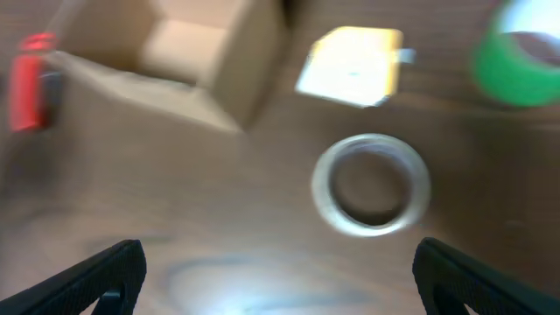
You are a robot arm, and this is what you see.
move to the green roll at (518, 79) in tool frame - right: 20.4 centimeters, up: 3.1 centimeters, forward: 17.5 centimeters
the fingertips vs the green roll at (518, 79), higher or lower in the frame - lower
